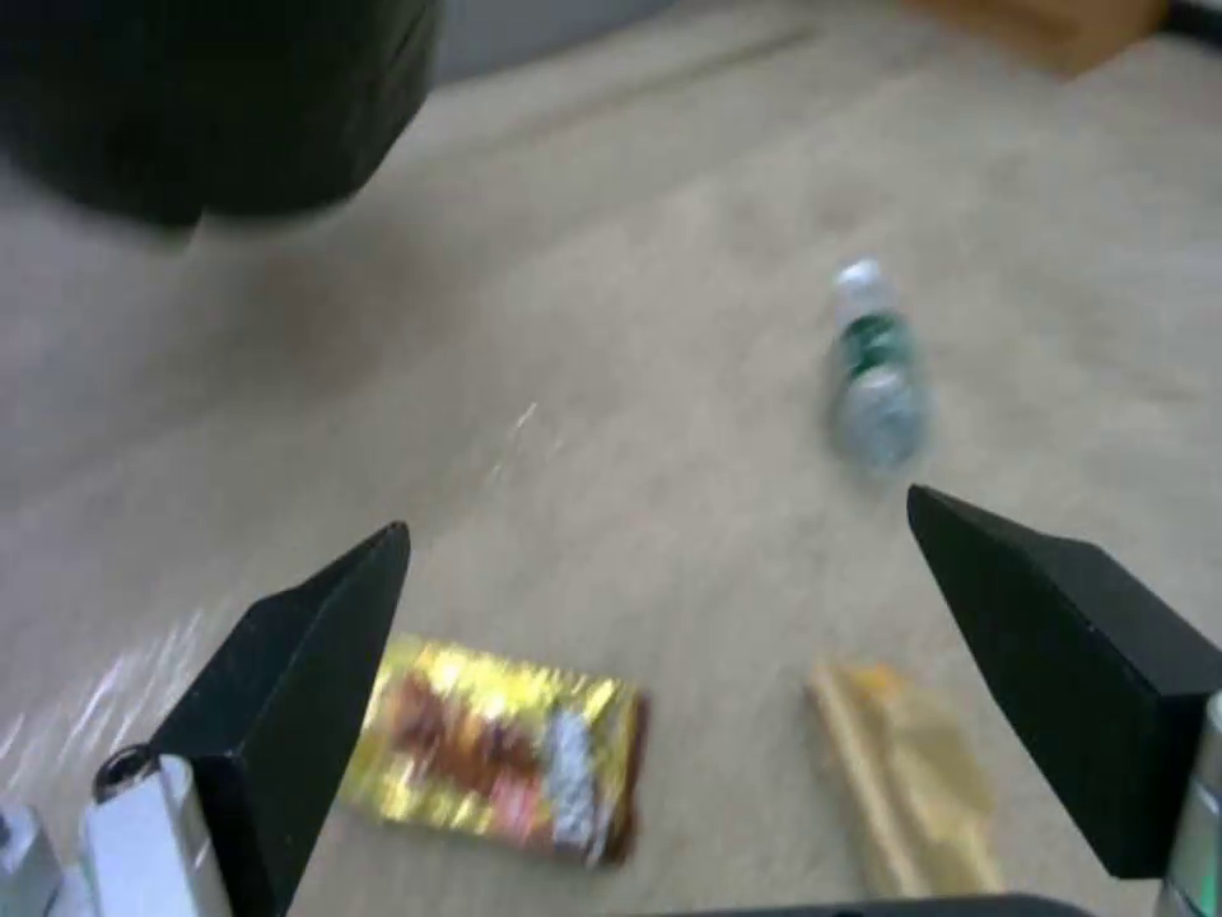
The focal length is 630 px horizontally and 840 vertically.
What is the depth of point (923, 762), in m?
0.273
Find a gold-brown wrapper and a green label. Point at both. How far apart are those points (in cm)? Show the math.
Gold-brown wrapper: pixel (490, 746), depth: about 30.9 cm
Green label: pixel (872, 341), depth: about 43.5 cm
Difference across the image: about 29.3 cm
Depth difference = 43.5 - 30.9 = 12.6 cm
Straight-line distance = sqrt(difference across the image^2 + depth difference^2) = sqrt(29.3^2 + 12.6^2) = 31.9 cm
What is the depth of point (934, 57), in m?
0.915
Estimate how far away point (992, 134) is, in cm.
78.1
